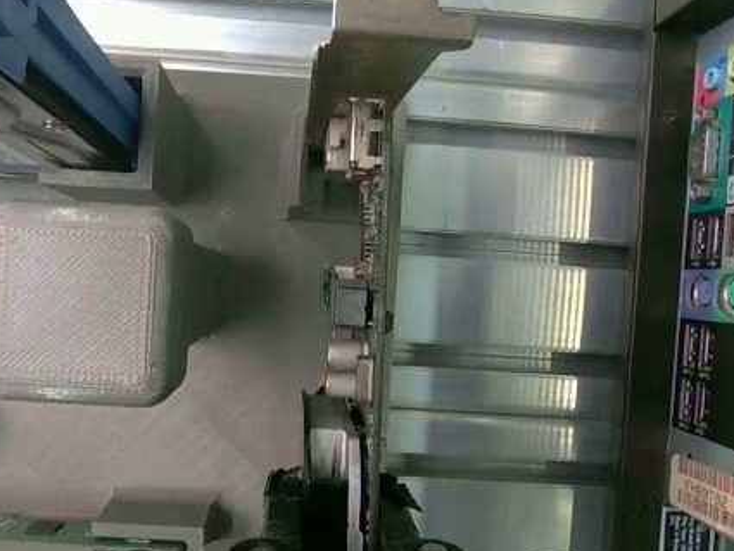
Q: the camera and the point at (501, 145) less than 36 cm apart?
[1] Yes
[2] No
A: 1
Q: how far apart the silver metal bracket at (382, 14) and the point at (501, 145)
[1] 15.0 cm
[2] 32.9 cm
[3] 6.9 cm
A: 1
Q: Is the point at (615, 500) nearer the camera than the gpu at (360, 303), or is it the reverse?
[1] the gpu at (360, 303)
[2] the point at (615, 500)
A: 1
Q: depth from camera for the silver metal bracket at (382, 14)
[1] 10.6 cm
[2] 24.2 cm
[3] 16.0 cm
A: 1
